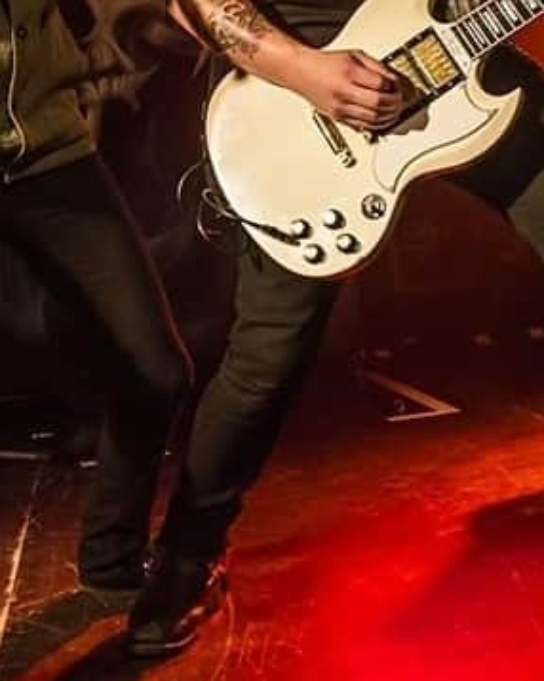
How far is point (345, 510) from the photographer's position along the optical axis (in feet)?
11.1

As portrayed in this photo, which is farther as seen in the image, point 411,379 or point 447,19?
point 411,379

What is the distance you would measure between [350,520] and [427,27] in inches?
57.7

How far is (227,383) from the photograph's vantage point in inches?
96.2

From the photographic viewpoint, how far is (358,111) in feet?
7.28

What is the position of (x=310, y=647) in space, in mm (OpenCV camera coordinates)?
(75, 591, 2448)

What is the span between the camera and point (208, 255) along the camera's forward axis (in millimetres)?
5169

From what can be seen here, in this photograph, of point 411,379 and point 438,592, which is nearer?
point 438,592

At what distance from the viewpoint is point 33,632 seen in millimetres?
2754

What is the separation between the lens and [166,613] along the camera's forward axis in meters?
2.52

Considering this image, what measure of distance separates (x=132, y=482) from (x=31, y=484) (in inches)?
60.8

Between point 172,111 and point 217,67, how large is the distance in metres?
2.86

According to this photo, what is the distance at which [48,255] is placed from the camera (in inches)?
93.6

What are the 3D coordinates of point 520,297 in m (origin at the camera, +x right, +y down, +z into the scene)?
(1.25, -0.22, 6.23)

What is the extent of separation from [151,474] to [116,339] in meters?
0.42

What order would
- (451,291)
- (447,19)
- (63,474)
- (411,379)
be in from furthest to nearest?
(451,291), (411,379), (63,474), (447,19)

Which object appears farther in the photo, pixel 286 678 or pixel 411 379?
pixel 411 379

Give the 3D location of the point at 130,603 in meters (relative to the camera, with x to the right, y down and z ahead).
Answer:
(-0.32, 0.59, 2.85)

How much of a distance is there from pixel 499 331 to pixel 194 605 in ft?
12.1

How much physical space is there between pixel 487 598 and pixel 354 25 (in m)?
1.20

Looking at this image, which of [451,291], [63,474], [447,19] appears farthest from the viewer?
[451,291]

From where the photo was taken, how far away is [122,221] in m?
2.43

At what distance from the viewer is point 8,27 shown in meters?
2.24
